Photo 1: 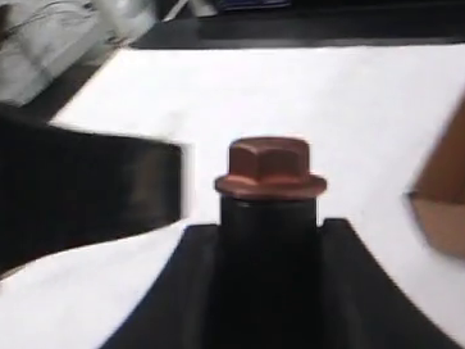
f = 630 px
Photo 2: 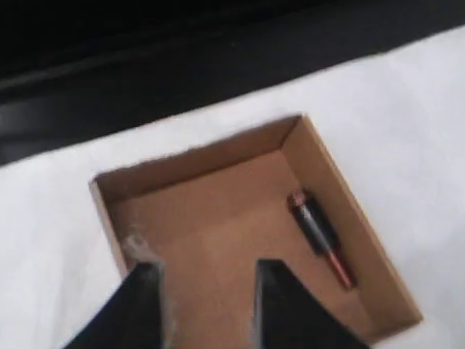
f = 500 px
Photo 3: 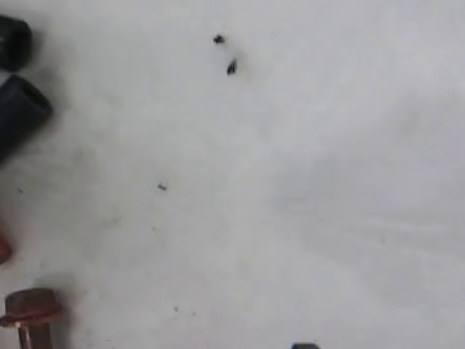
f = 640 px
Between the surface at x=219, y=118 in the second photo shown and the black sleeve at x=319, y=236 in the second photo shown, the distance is 4.4 in.
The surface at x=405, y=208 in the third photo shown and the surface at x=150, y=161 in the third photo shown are 3.1 in apart.
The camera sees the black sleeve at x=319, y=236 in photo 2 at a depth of 13.2 in.
